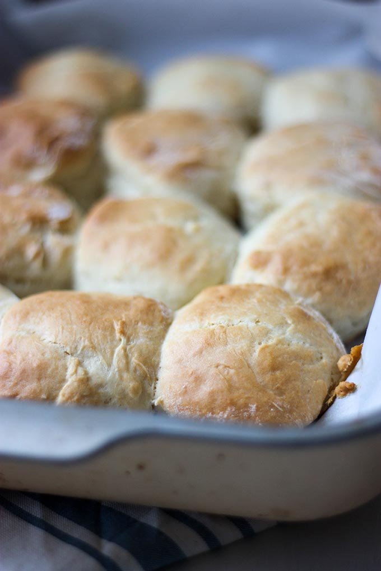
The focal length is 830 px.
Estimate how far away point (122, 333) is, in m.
0.314
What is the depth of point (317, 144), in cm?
40.5
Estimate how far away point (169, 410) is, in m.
0.302
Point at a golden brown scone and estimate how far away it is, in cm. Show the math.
Location: (247, 357)
Opposite edges: (162, 359), (343, 352)
Size in the image = √((343 − 162)² + (359 − 352)²) = 181 px
Actual size ≈ 6.7 cm
Distance from the camera = focal length × actual size ÷ size in the image = 830 × 6.7 ÷ 181 = 30.7 cm
